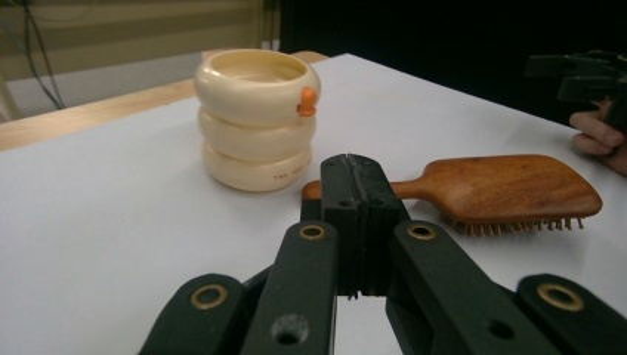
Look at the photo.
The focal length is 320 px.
Query: how wide the cup is? (in mm) Leave out the unit.
Result: 96
Query: What's the length of the vector from the cup at pixel (x=255, y=117) to the brush at pixel (x=510, y=184)? (in mm) Leave out the unit.
Result: 211
